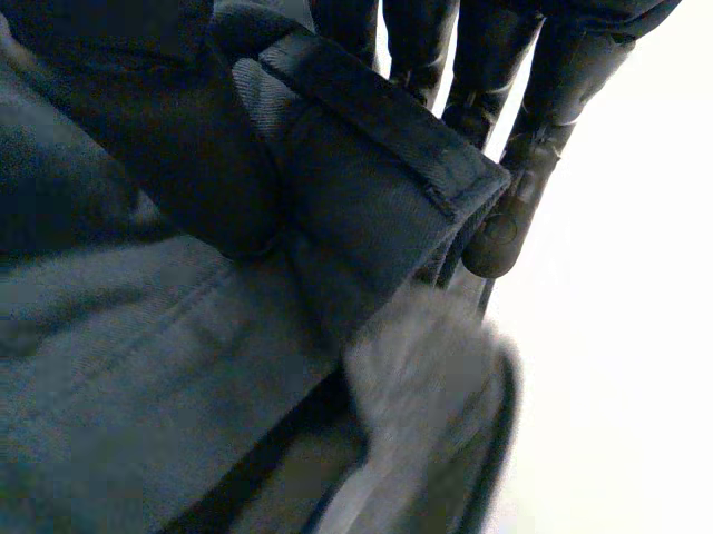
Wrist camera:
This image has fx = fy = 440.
How far away from the viewer does the surface at column 653, row 52 sit, in inches?
=> About 20.0 inches.
